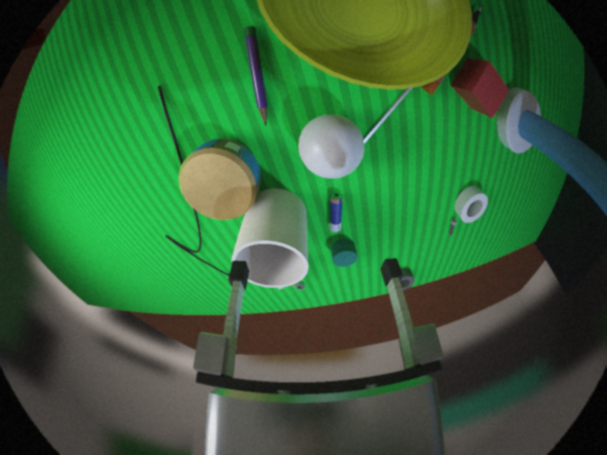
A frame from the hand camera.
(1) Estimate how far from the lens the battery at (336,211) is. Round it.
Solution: Approximately 24 cm.
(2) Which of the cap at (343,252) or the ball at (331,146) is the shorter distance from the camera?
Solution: The ball.
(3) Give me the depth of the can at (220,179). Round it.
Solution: Approximately 18 cm.
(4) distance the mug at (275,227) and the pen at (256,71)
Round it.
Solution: Approximately 14 cm.
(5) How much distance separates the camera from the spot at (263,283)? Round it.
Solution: Approximately 22 cm.
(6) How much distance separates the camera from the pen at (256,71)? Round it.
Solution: Approximately 14 cm.
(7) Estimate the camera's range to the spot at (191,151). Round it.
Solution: Approximately 19 cm.
